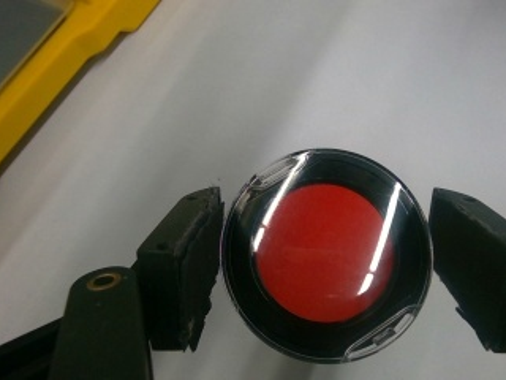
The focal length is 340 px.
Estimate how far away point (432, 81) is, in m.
0.195
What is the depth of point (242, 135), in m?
0.182
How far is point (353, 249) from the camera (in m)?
0.085
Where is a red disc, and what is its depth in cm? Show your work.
Pixel: (321, 249)
Edges: (277, 206), (373, 302)
Size in pixels = sqrt((373 - 277)^2 + (302 - 206)^2) = 136 px
Real size ≈ 3.3 cm
Distance = focal length * real size / size in pixels = 340 * 3.3 / 136 = 8.2 cm
